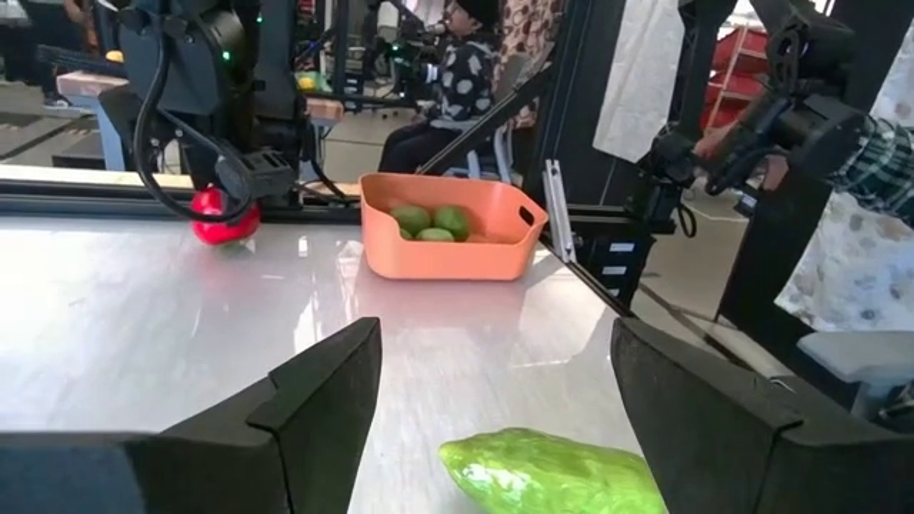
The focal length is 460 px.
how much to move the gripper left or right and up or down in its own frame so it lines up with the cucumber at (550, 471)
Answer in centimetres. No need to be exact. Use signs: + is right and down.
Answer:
(+4, +13)
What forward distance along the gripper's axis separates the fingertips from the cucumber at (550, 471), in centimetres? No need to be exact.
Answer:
9
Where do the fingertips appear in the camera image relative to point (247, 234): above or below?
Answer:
below
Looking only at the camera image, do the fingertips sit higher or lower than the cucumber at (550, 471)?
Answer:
higher
